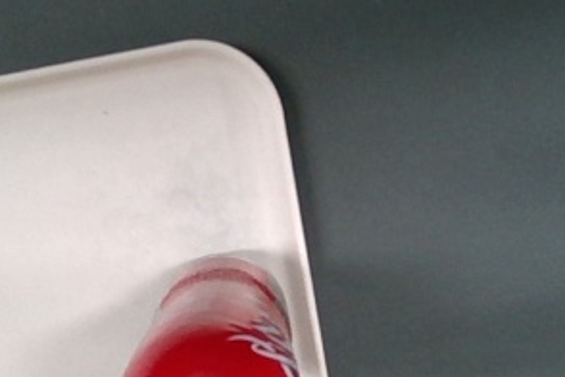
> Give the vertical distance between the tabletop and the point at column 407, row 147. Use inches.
0.0 inches
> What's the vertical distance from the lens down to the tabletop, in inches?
12.1 inches
